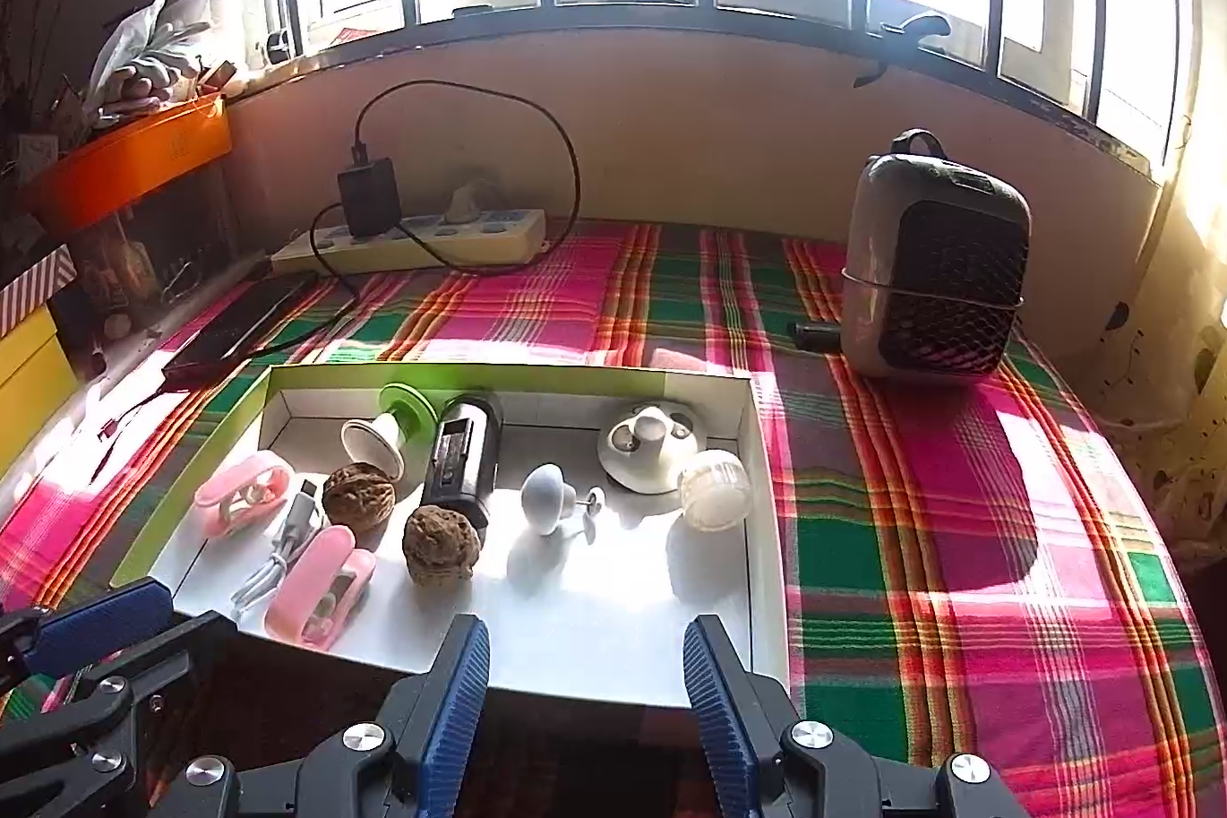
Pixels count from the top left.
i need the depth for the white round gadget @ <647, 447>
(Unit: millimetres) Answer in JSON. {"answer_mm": 221}
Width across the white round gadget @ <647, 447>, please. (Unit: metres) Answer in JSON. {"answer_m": 0.042}
